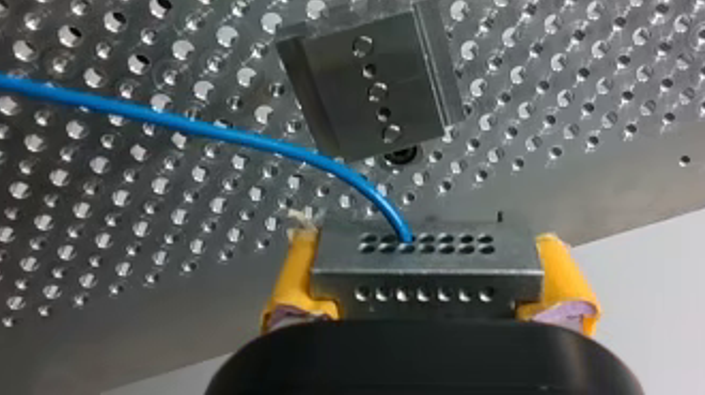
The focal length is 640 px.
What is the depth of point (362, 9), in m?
0.174
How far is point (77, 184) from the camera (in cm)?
30.6
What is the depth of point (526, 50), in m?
0.301
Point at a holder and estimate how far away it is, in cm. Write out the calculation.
Pixel: (372, 80)
Opposite edges: (303, 106), (451, 63)
Span in the image = √((451 − 303)² + (106 − 63)²) = 154 px
Actual span ≈ 4.3 cm
Depth = focal length × actual span / span in the image = 640 × 4.3 / 154 = 17.9 cm
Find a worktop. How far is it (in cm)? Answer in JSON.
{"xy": [629, 22], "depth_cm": 30.0}
